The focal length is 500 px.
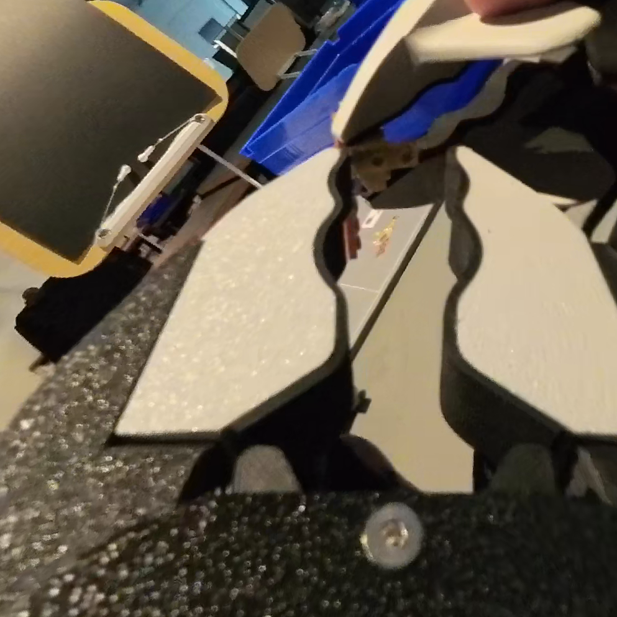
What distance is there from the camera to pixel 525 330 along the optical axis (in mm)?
73

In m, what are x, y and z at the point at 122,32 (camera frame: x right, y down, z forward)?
(-0.252, -0.388, 0.676)

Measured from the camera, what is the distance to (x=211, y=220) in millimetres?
1936

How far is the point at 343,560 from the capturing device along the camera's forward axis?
5.4 cm

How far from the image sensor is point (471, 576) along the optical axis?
51 millimetres

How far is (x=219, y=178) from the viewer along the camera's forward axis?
2.215 meters

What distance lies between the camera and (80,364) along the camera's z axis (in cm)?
8.1

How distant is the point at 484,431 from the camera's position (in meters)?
0.073

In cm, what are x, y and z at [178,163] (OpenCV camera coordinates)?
(-17.1, -21.0, 70.0)

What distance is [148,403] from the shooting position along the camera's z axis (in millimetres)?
75

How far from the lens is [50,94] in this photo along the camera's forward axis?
0.676 metres
